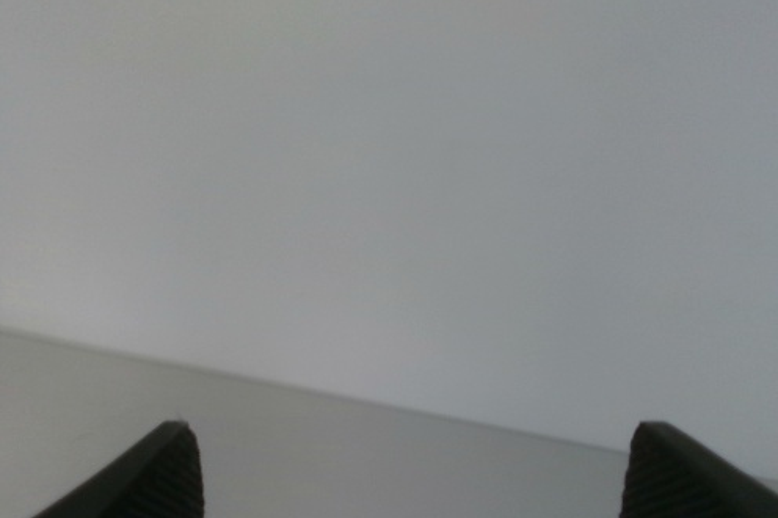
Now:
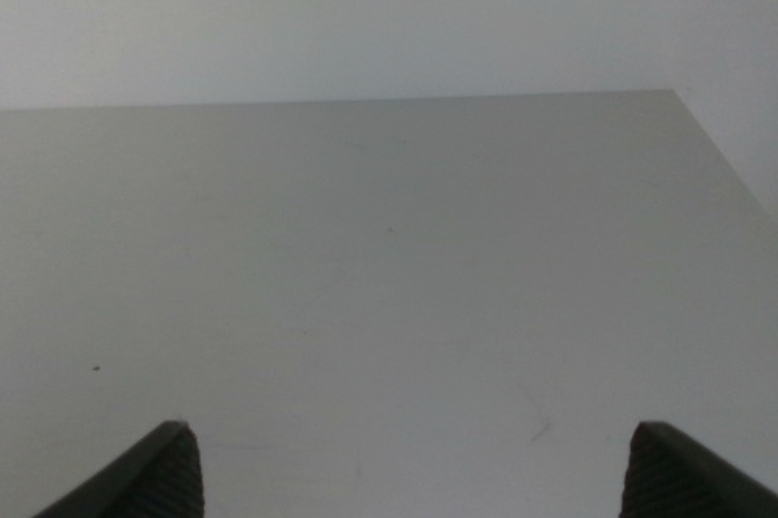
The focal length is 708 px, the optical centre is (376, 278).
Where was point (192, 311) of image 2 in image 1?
out of view
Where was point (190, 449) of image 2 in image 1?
on the gripper
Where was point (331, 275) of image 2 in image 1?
out of view
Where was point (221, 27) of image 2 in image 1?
[457, 370]
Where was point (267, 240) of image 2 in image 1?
out of view
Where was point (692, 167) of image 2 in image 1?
out of view
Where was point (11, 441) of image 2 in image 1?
out of view
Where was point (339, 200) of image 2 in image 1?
out of view
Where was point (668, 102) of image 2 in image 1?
out of view
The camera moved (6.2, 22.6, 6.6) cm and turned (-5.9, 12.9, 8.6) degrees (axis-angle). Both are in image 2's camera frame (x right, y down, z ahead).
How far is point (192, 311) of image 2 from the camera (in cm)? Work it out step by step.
In image 1: out of view, so can't triangulate
Estimated depth ≈ 38.5 cm
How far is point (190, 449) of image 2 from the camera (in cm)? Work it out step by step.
In image 1: it moves with the camera, so can't triangulate
Estimated depth ≈ 11.2 cm
